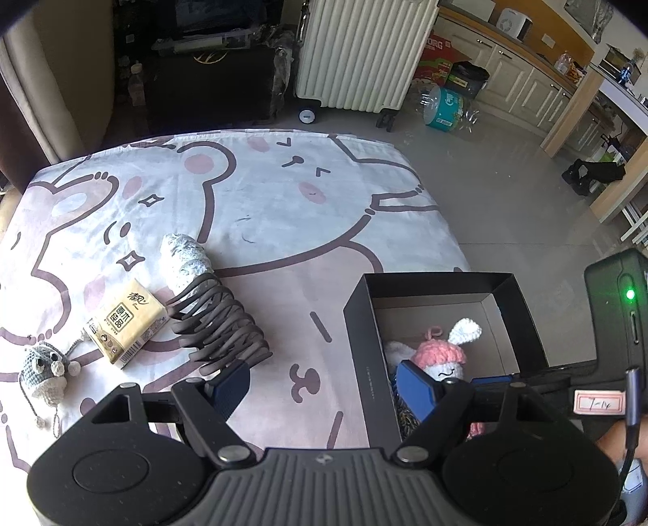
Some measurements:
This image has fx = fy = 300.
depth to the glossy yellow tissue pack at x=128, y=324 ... 9.2 in
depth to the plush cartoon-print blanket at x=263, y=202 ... 14.7 in
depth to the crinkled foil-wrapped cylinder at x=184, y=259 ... 10.4 in
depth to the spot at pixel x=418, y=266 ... 14.5 in
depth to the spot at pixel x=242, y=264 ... 12.6 in
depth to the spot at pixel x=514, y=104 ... 51.4 in
